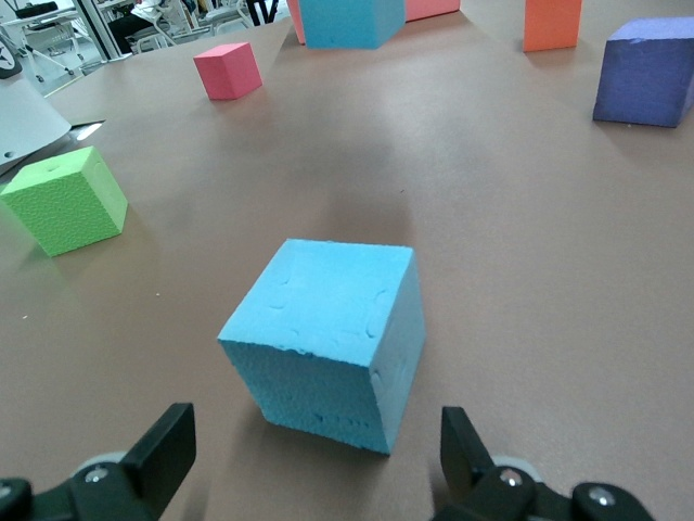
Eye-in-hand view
Work out how far the spot at pixel (55, 271) is from the camera's viewpoint. In inches, please.
12.9 inches
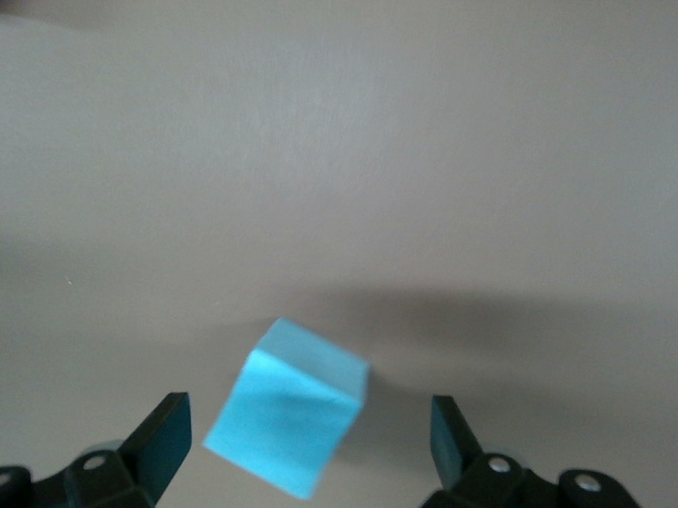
Work out how far the spot at pixel (450, 406) is from the camera's viewpoint. In inches, please.
5.4 inches
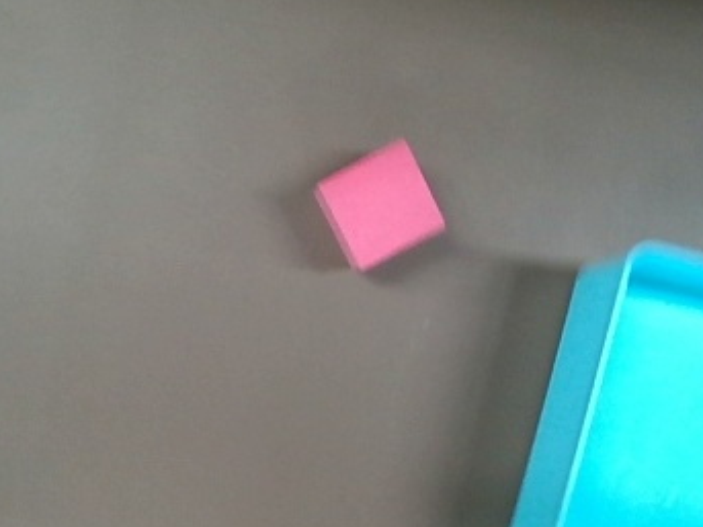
Work out how far the spot at pixel (58, 29) is from the camera's viewpoint. In inches, please.
21.3 inches
